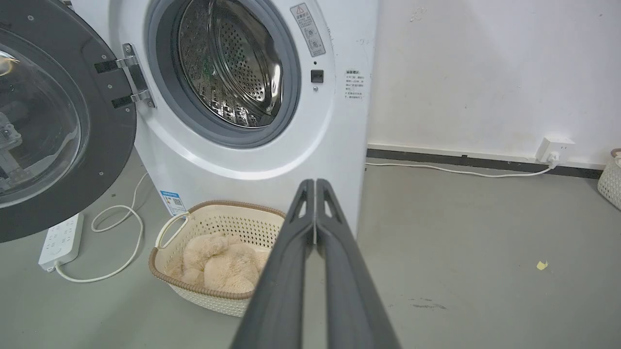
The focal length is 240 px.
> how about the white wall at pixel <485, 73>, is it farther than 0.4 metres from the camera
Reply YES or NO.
YES
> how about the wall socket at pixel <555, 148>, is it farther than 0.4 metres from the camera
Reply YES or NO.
YES
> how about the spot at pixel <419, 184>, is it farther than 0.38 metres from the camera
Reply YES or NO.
YES
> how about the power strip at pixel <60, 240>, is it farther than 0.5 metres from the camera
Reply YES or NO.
YES
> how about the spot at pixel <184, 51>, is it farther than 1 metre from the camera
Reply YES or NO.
NO
